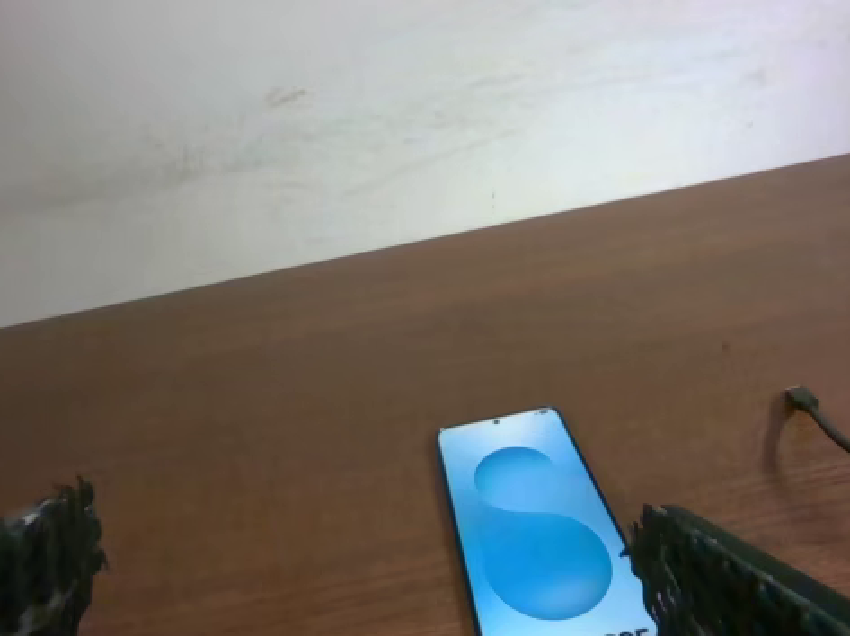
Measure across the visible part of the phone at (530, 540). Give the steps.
True size ≈ 7.4 cm
Edges: (463, 555), (614, 523)
Apparent size = √((614 - 463)² + (555 - 523)²) = 154 px
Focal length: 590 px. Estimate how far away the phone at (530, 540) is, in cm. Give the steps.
Distance from the camera = focal length × true size / apparent size = 590 × 7.4 / 154 = 28.4 cm
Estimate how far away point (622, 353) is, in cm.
39.8
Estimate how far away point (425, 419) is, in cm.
38.0
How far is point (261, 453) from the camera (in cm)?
38.5
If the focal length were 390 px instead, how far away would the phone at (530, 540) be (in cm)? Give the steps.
Distance from the camera = focal length × true size / apparent size = 390 × 7.4 / 154 = 18.7 cm
